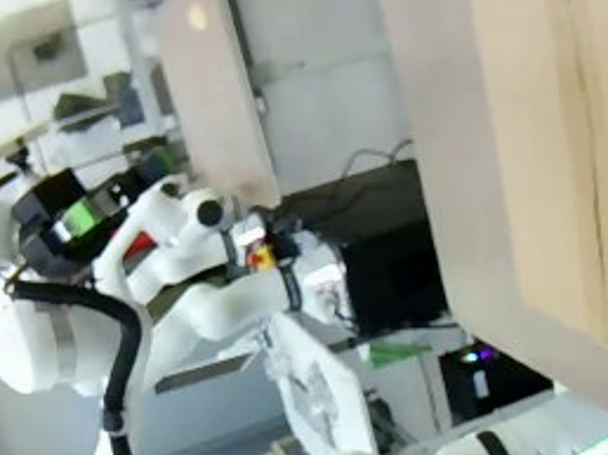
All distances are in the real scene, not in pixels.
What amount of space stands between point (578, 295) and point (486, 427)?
1.565ft

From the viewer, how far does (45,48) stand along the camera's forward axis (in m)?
6.107

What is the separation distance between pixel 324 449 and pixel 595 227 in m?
2.154

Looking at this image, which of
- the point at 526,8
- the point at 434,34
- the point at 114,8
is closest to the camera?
the point at 526,8

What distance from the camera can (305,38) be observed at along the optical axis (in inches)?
165.29

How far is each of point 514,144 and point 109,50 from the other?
19.485 ft

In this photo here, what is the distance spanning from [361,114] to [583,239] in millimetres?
3135

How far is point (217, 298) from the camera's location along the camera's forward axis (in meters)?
2.056

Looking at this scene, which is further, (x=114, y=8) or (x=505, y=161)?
(x=114, y=8)

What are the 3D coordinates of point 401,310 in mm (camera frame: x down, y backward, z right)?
(201, -2102, 240)

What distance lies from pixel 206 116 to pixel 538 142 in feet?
6.032

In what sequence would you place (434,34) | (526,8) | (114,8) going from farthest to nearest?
(114,8) → (434,34) → (526,8)

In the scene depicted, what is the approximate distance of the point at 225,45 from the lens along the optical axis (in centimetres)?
195.6

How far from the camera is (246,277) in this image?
2125 millimetres

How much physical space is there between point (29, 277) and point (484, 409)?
1763mm

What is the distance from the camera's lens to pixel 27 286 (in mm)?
732

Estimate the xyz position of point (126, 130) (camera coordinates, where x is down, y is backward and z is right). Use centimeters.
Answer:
(-74.0, -630.8, -131.6)

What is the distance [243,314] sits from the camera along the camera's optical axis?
2.086 metres

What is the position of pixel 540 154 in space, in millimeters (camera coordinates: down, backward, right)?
(-55, -596, 167)

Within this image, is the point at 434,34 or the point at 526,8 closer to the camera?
the point at 526,8

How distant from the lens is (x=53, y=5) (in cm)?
608.4

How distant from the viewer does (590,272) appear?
1.903ft
